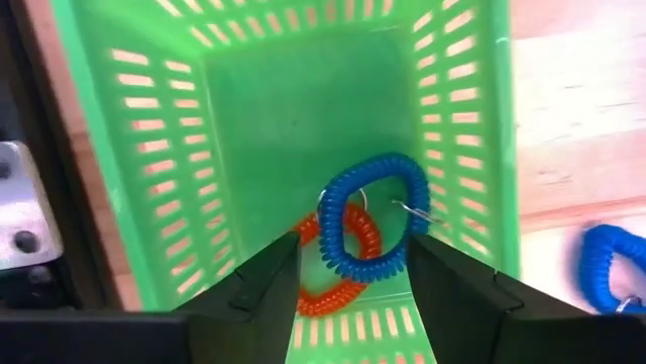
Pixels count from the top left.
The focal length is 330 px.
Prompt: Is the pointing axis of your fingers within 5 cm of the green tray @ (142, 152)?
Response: No

